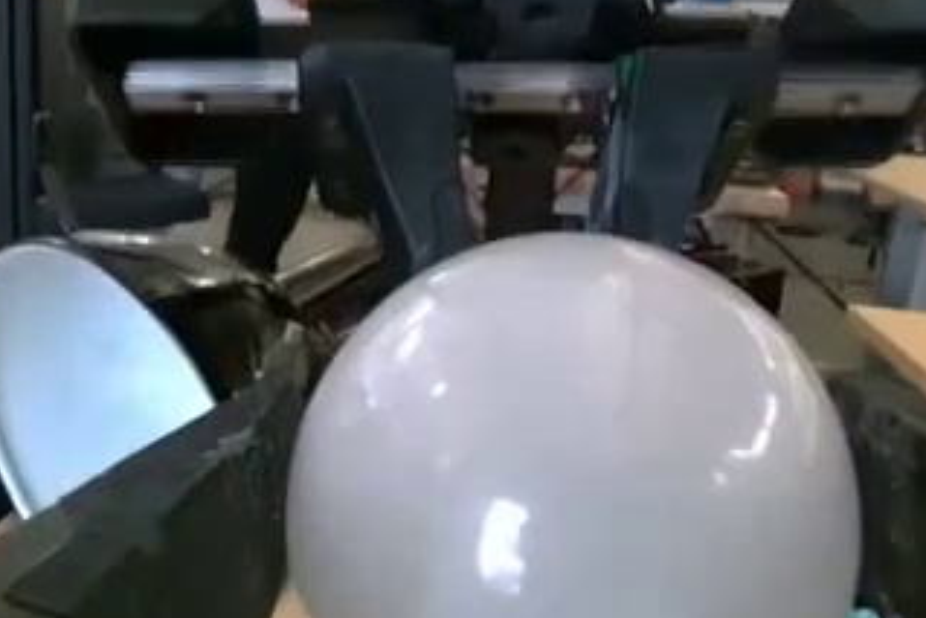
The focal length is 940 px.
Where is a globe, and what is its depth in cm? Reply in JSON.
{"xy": [561, 515], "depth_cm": 8.2}
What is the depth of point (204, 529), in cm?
8.0
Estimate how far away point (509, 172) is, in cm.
21.9
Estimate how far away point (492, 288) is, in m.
0.10
